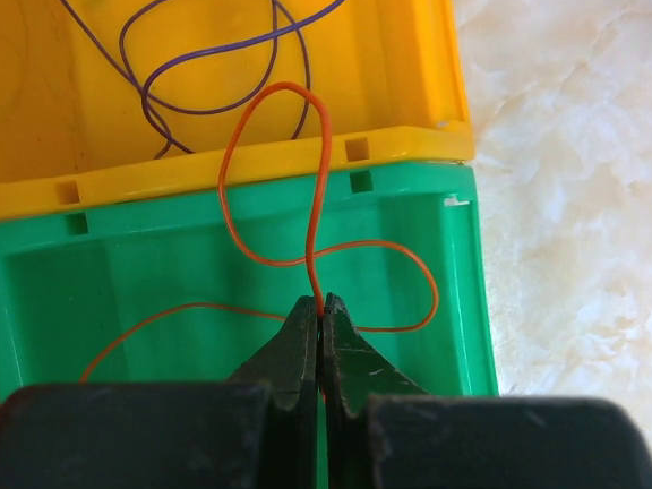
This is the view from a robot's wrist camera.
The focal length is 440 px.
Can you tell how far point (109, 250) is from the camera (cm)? ~21 cm
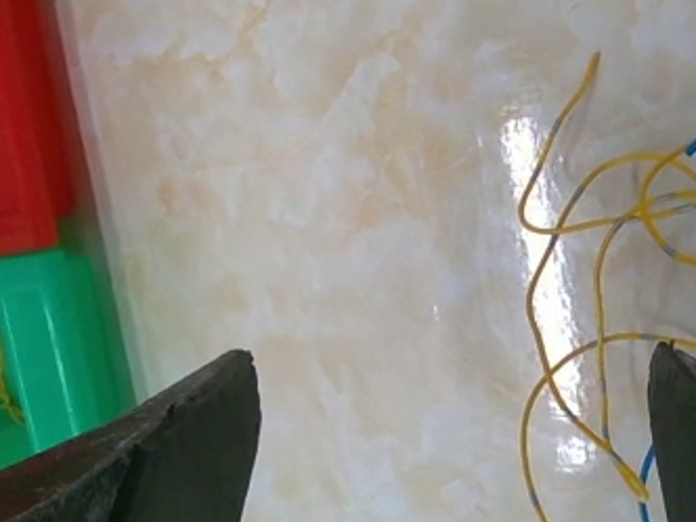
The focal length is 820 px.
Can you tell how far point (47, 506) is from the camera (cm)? ~8 cm
